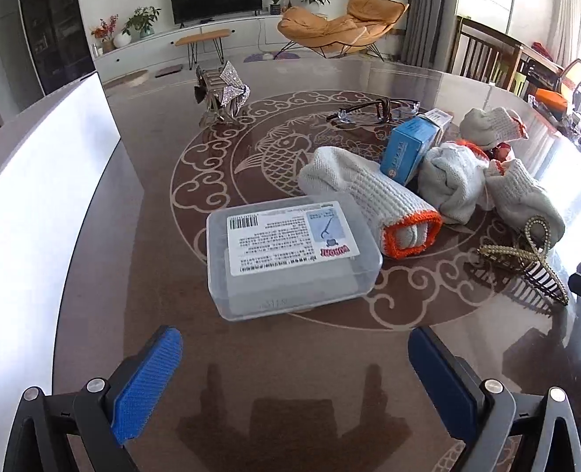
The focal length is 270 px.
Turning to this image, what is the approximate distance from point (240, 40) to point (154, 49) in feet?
2.800

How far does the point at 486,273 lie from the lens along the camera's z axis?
158 millimetres

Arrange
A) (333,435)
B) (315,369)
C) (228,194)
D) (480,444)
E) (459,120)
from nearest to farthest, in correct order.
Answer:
(480,444) → (333,435) → (315,369) → (228,194) → (459,120)

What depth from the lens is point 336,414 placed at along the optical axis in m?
0.112

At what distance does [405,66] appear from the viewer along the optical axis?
465mm

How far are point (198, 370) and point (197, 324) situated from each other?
27mm

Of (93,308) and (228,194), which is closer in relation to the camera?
(93,308)

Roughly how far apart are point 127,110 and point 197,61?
2.397 metres

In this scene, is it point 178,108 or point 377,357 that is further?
point 178,108

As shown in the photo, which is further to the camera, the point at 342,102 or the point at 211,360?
the point at 342,102

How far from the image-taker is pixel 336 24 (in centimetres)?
127.4

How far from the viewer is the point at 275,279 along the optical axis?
4.92 inches

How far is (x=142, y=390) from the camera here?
2.74 inches

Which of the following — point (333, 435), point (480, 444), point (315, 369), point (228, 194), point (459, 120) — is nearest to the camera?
point (480, 444)

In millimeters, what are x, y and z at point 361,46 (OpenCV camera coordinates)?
(469, -1281, 1453)

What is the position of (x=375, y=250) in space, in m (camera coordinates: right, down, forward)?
(0.043, 0.007, 0.134)

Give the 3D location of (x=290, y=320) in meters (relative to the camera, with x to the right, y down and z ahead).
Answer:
(0.000, 0.046, 0.144)

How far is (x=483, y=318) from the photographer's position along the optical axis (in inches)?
5.42

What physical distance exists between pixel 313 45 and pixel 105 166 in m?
1.637

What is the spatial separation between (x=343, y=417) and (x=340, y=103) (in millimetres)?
329

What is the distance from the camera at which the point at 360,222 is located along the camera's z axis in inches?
5.73

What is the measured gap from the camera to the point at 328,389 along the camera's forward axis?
4.72 inches

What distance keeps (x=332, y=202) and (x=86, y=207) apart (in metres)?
0.221
